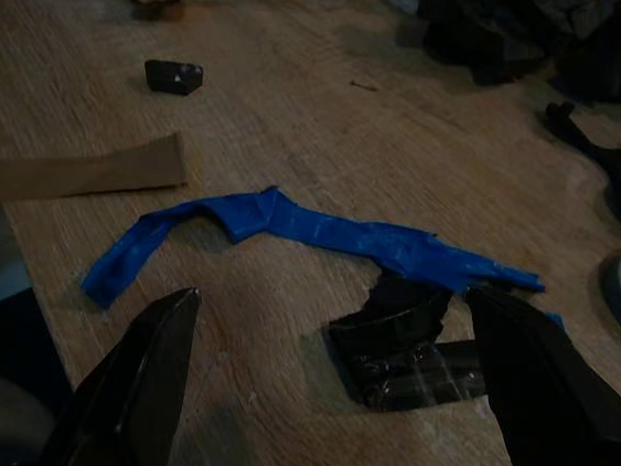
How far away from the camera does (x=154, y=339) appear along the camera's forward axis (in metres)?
0.079

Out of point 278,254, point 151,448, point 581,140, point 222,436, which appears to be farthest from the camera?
point 581,140

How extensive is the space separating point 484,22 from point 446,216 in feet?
0.492

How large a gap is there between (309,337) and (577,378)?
0.115 metres

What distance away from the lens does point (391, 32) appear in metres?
0.339

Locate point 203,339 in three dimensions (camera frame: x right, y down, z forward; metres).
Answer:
(-0.041, 0.041, 0.170)

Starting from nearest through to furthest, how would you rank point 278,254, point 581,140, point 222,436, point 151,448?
point 151,448 < point 222,436 < point 278,254 < point 581,140

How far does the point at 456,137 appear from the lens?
26.9 cm

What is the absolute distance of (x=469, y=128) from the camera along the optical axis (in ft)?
0.904

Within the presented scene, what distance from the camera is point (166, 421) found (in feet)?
0.262

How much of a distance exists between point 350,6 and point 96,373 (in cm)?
35.8

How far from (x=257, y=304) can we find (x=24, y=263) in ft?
0.328

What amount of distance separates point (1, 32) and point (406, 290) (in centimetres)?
30.0

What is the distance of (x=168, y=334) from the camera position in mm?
84

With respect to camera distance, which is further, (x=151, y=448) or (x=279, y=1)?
(x=279, y=1)

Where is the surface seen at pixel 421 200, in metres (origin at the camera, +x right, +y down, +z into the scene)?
(0.058, -0.017, 0.235)

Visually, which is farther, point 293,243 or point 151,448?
point 293,243

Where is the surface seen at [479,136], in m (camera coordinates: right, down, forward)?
(0.102, -0.058, 0.272)

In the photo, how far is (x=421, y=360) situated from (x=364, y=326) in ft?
0.082

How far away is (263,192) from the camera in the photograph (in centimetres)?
21.5

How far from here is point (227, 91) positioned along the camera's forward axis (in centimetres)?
27.3

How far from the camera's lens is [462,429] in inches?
6.38

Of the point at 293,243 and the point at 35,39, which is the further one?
the point at 35,39
